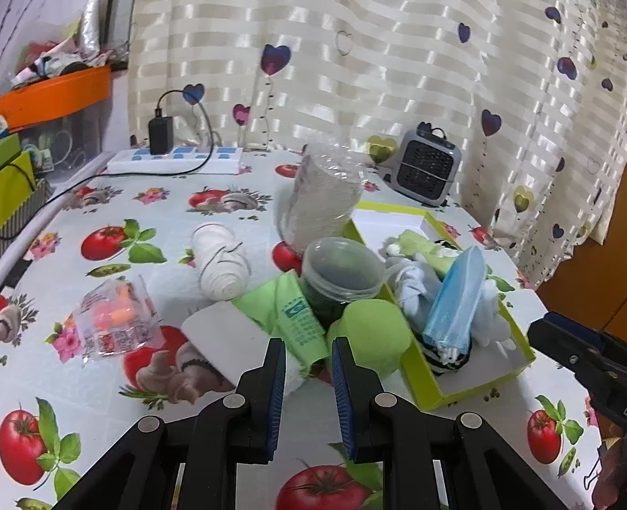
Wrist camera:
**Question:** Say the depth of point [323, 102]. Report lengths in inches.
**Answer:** approximately 20 inches

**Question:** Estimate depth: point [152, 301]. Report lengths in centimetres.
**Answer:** approximately 23 centimetres

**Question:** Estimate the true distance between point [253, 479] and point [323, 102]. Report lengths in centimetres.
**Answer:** approximately 60 centimetres

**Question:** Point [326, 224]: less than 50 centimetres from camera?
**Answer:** yes

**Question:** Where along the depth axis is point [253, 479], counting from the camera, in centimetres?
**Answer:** approximately 14 centimetres

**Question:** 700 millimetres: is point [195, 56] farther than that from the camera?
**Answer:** no

